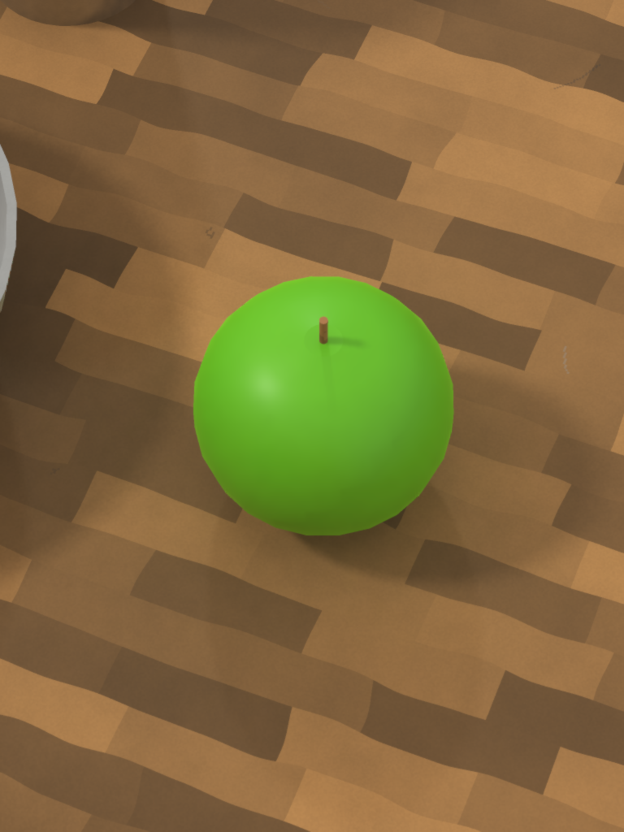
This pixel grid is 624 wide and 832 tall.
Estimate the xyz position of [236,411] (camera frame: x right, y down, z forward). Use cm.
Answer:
(-2.2, -0.1, 63.0)

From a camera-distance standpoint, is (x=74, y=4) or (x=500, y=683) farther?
(x=74, y=4)

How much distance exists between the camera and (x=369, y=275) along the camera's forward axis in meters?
0.727

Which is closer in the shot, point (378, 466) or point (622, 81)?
point (378, 466)

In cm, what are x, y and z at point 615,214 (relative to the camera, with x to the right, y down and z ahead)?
(10.1, -6.7, 73.9)

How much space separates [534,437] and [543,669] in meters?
0.079

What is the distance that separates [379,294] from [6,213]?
0.388 ft

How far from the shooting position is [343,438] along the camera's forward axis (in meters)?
0.622

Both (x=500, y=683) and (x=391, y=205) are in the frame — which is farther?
(x=391, y=205)

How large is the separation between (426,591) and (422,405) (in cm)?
6.5

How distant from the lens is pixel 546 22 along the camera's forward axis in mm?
783

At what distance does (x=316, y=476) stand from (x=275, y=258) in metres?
0.126

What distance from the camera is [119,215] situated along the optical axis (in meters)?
0.740

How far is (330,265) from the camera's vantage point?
729 millimetres

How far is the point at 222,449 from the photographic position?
2.089ft

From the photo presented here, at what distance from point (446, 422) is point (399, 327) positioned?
0.104 ft

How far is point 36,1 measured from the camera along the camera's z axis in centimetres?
77.2

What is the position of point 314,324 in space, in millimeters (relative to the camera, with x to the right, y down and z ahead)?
(1, -26, 631)

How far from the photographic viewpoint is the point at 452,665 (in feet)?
2.144

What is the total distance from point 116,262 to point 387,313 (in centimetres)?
12.6

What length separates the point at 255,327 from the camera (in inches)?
25.05
